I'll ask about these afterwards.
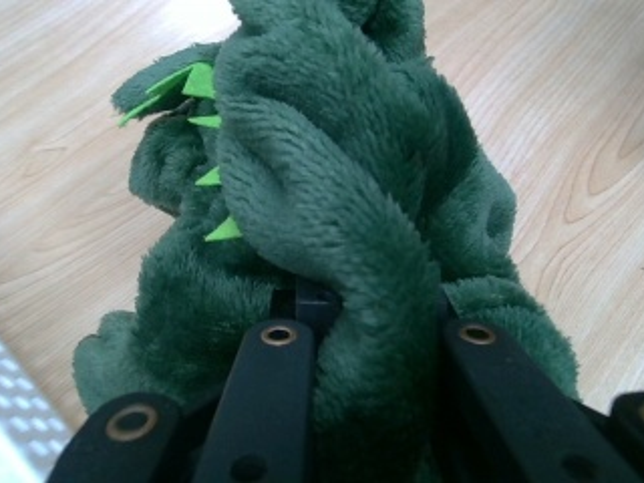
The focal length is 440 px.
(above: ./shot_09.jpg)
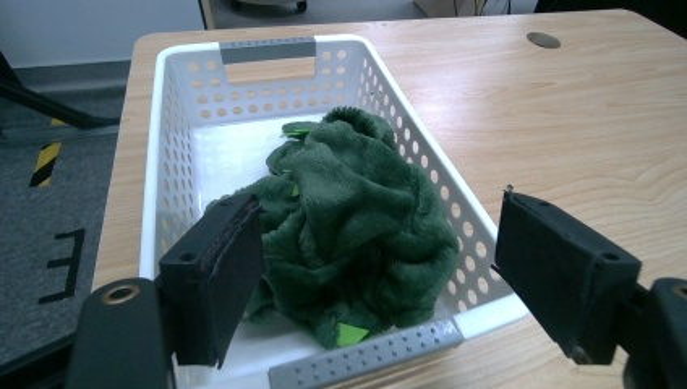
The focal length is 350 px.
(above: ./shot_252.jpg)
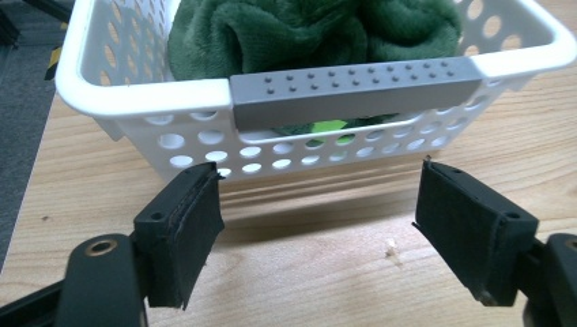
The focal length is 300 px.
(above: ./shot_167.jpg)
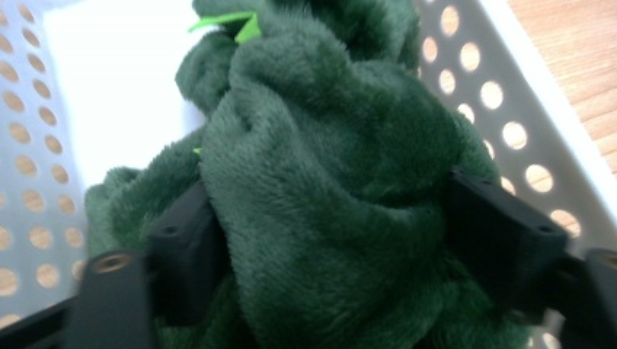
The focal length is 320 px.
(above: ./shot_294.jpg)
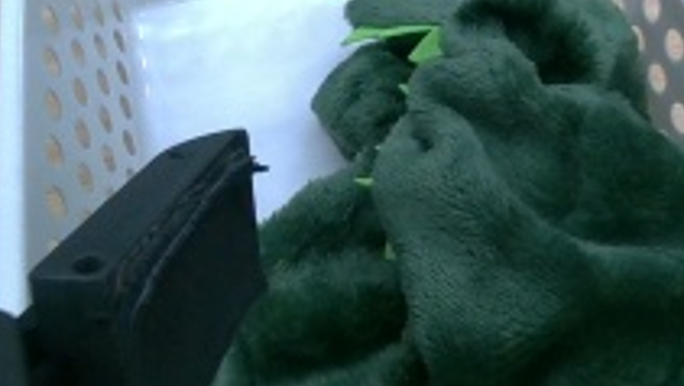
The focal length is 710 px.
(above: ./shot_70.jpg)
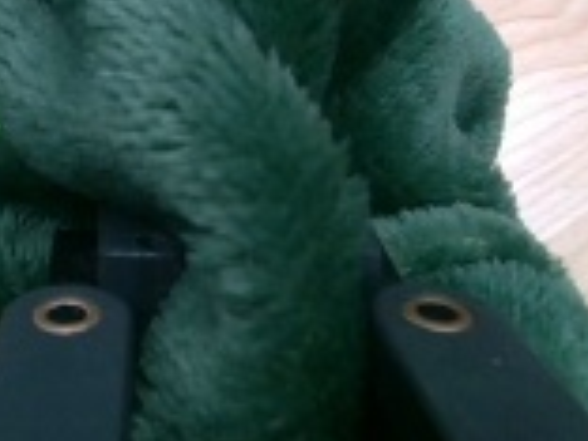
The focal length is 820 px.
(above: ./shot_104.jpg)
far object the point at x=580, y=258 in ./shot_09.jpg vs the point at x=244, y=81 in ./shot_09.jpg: The point at x=580, y=258 in ./shot_09.jpg
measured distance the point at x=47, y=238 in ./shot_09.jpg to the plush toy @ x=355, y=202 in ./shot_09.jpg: 26.3 cm
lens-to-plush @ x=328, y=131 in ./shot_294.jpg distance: 7.5 cm
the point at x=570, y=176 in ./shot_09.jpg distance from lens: 29.2 cm
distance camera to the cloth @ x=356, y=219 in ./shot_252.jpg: 17.9 cm
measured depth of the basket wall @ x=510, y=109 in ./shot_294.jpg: 9.2 cm
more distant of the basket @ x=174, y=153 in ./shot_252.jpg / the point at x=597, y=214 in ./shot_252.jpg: The point at x=597, y=214 in ./shot_252.jpg
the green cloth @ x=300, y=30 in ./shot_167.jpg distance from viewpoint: 12.6 cm
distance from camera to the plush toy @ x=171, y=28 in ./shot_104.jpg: 6.6 cm
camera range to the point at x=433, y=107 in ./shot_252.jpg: 37.7 cm
